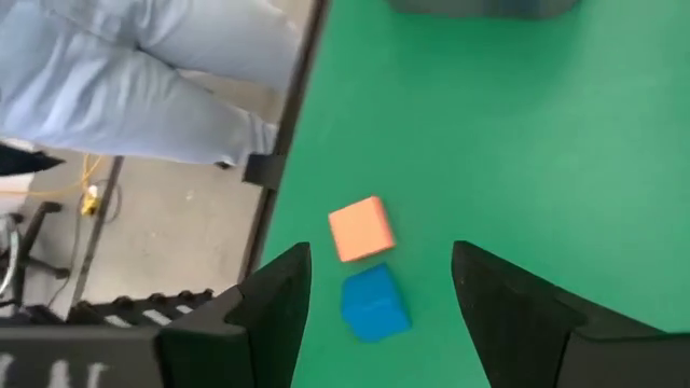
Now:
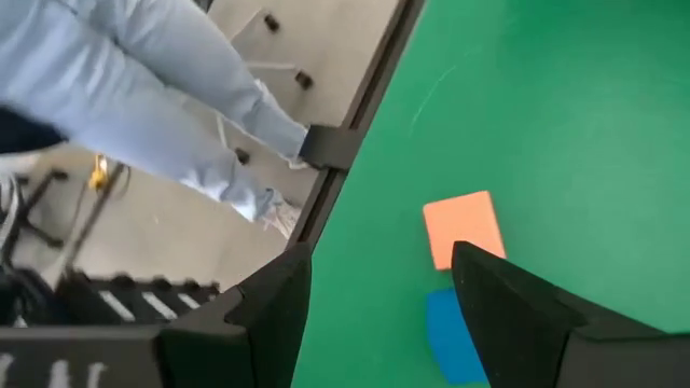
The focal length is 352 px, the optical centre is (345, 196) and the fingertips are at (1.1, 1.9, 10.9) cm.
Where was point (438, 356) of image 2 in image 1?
[350, 325]
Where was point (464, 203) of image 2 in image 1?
[357, 209]
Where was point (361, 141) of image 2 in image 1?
[285, 164]
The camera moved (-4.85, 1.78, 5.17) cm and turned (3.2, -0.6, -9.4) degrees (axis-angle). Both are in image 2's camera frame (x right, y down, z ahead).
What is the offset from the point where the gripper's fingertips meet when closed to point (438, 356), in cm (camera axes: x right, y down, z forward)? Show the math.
In image 1: (350, 325)
Lens distortion: small
Without the rotation = (350, 325) rotated by (-3.2, 0.6, 9.4) degrees = (331, 347)
Disparity in x = 331 − 438 = -107 px
Pixels from centre = 331 − 345 = -14 px
Depth = (focal length × move right − pixels from centre × move ahead) ÷ disparity = (352 × (-4.85) − (-14) × 5.17) ÷ (-107) = (-1707.2 − (-72.38)) ÷ (-107) = -1634.82 ÷ (-107) = 15.3 cm
Right of the camera = (x − centre x) × depth ÷ focal length = (438 − 345) × 15.3 ÷ 352 = 4.0 cm
Down from the camera = (y − centre y) × depth ÷ focal length = (356 − 196) × 15.3 ÷ 352 = 7.0 cm
Offset = (right, down, depth) − fingertips = (4.0, 7.0, 15.3) − (1.1, 1.9, 10.9) = (2.9, 5.1, 4.4) cm
Is that point where the fingertips would close? no
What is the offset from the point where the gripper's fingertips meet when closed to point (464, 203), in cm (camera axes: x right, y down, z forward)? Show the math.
In image 1: (357, 209)
Lens distortion: small
Without the rotation = (357, 209) rotated by (-3.2, 0.6, 9.4) degrees = (357, 231)
Disparity in x = 357 − 464 = -107 px
Pixels from centre = 357 − 345 = 12 px
Depth = (focal length × move right − pixels from centre × move ahead) ÷ disparity = (352 × (-4.85) − 12 × 5.17) ÷ (-107) = (-1707.2 − 62.04) ÷ (-107) = -1769.24 ÷ (-107) = 16.5 cm
Right of the camera = (x − centre x) × depth ÷ focal length = (464 − 345) × 16.5 ÷ 352 = 5.6 cm
Down from the camera = (y − centre y) × depth ÷ focal length = (203 − 196) × 16.5 ÷ 352 = 0.3 cm
Offset = (right, down, depth) − fingertips = (5.6, 0.3, 16.5) − (1.1, 1.9, 10.9) = (4.5, -1.6, 5.6) cm
Is that point where the fingertips would close? no
